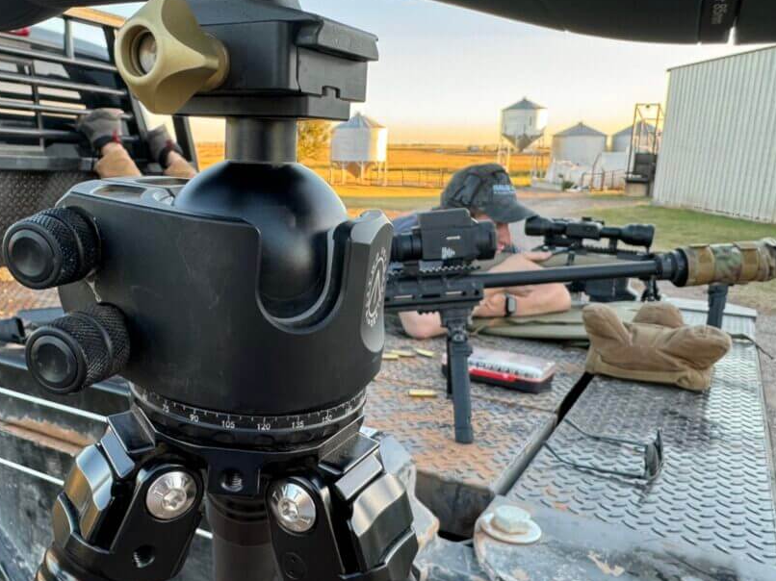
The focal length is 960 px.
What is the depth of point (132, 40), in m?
0.786
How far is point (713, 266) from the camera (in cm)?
164.6
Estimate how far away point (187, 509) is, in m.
0.881
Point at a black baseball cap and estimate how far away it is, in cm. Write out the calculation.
Location: (486, 193)
Opposite edges: (450, 181), (535, 213)
Apparent size = √((535 - 450)² + (213 - 181)²) = 91 px
Actual size ≈ 21.5 cm
Depth = focal length × actual size / apparent size = 960 × 21.5 / 91 = 226.8 cm
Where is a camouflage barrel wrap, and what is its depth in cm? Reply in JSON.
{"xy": [747, 262], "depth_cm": 164.1}
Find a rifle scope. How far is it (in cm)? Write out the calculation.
Location: (590, 230)
Opposite edges: (526, 225), (654, 236)
Apparent size = √((654 - 526)² + (236 - 225)²) = 128 px
Actual size ≈ 30.7 cm
Depth = focal length × actual size / apparent size = 960 × 30.7 / 128 = 230.2 cm
